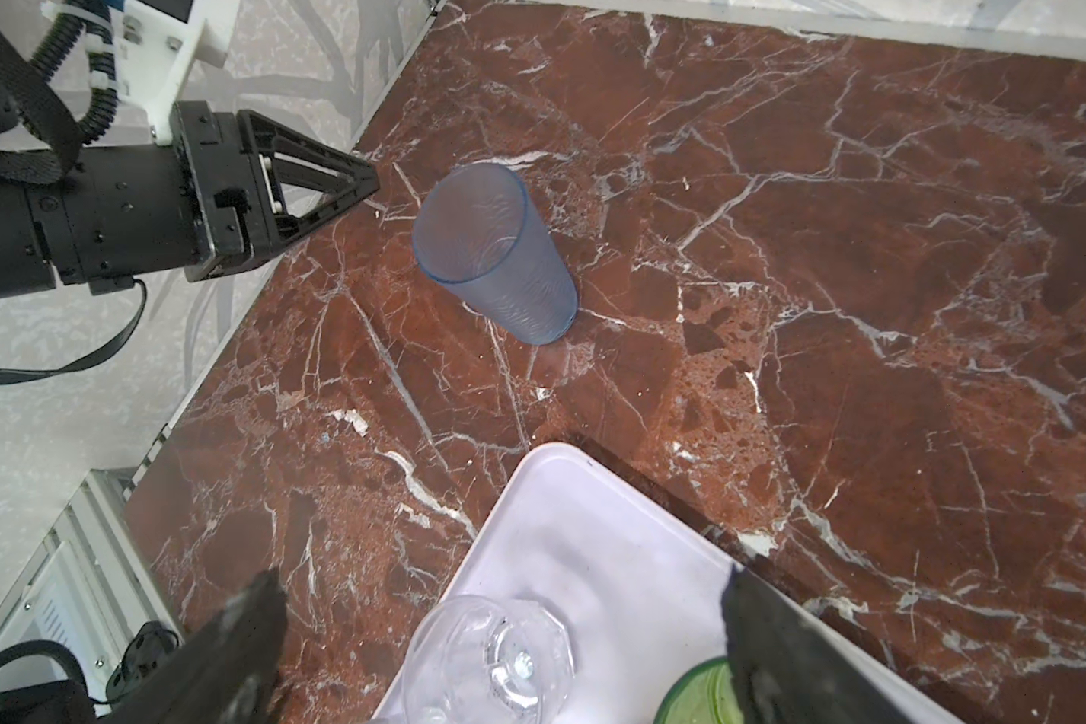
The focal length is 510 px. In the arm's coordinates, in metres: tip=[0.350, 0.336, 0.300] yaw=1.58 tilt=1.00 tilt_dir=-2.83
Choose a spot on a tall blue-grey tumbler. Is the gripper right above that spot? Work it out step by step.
Tall blue-grey tumbler: at (519, 274)
Spot straight below the gripper: (689, 586)
Gap right in the image ≈ -0.064 m
Gap up in the image ≈ 0.163 m
Image right, in the arm's axes = (cos(yaw), sin(yaw)) = (cos(1.58), sin(1.58)) = (-0.009, 1.000)
Image up, in the arm's axes = (-sin(yaw), cos(yaw)) = (-1.000, -0.009)
Move = gap right · image right + gap up · image up = -0.064 · (-0.009, 1.000) + 0.163 · (-1.000, -0.009) = (-0.162, -0.065) m
Target = tip + move = (0.350, 0.336) + (-0.162, -0.065) = (0.188, 0.271) m
Length of the move = √((-0.162)² + (-0.065)²) = 0.175 m
Lined up (within 0.02 m)? 0.175 ≥ 0.02, so no
